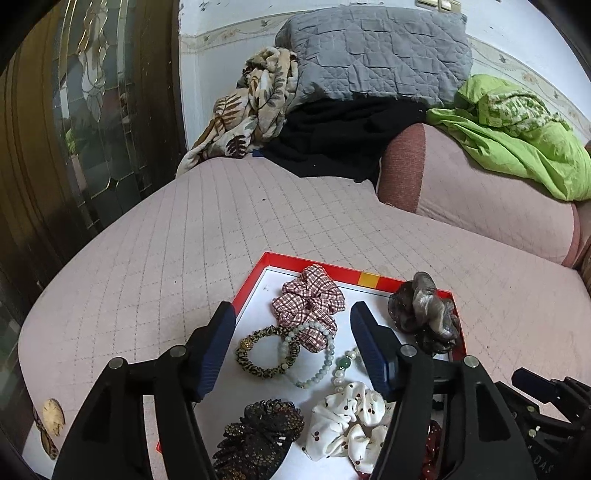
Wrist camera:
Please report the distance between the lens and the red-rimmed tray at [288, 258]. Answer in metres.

0.292 m

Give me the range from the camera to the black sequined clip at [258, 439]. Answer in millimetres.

101 mm

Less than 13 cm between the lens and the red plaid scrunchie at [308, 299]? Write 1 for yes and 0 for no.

0

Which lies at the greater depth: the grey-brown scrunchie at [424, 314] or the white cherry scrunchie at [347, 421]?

the grey-brown scrunchie

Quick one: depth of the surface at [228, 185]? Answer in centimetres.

51.1 cm

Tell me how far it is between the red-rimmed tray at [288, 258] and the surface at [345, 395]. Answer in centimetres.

18.2 cm

